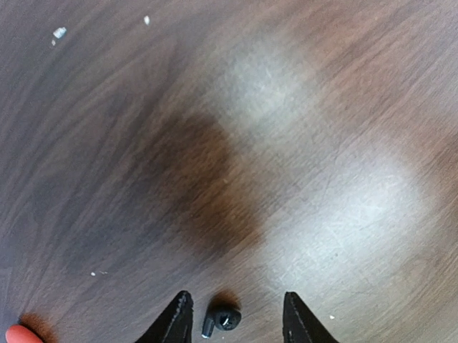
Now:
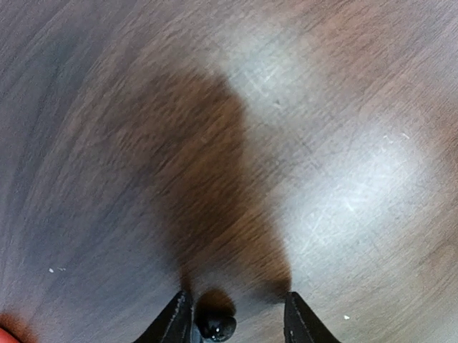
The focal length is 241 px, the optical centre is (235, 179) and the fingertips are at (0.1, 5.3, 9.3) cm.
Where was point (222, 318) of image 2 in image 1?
[231, 312]
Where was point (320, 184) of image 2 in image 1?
[306, 211]
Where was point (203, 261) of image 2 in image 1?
[221, 266]
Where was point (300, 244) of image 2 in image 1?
[292, 255]
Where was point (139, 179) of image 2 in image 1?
[178, 205]
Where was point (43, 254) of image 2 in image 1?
[88, 260]
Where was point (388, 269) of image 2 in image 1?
[364, 277]
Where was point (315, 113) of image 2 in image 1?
[302, 163]
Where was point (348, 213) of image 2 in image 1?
[327, 232]
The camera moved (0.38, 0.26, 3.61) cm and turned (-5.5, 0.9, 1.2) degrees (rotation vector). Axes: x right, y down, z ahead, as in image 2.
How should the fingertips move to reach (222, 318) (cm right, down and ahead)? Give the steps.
Same point in image 1: (231, 312)
Lens distortion: large, but it mostly cancels out here
With the camera's turn undone = (231, 312) rotated by (5.5, -0.9, -1.2) degrees = (230, 283)
Disparity in y = 283 − 318 = -35 px
Pixels from centre = 283 − 179 = 104 px
Depth = (focal length × move down − pixels from centre × move ahead) / disparity = (241 × 0.26 − 104 × 3.61) / (-35) = (62.66 − 375.44) / (-35) = -312.78 / (-35) = 8.9 cm
Right of the camera ≈ -0.5 cm
Down from the camera ≈ 5.9 cm
From the fingertips = (right, down, depth) − fingertips = (-0.5, 5.9, 8.9) − (0.1, 5.3, 9.3) = (-0.6, 0.6, -0.4) cm
Would closing now pinch that exact spot? yes
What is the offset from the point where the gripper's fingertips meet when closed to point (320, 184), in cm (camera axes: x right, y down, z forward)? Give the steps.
Same point in image 1: (306, 211)
Lens distortion: small
With the camera's turn undone = (306, 211) rotated by (5.5, -0.9, -1.2) degrees = (302, 186)
Disparity in x = 302 − 320 = -18 px
Pixels from centre = 302 − 235 = 67 px
Depth = (focal length × move right − pixels from centre × move ahead) / disparity = (241 × 0.38 − 67 × 3.61) / (-18) = (91.58 − 241.87) / (-18) = -150.29 / (-18) = 8.3 cm
Right of the camera ≈ 3.1 cm
Down from the camera ≈ 0.2 cm
From the fingertips = (right, down, depth) − fingertips = (3.1, 0.2, 8.3) − (0.1, 5.3, 9.3) = (3.0, -5.1, -1.0) cm
Would closing now pinch that exact spot? no
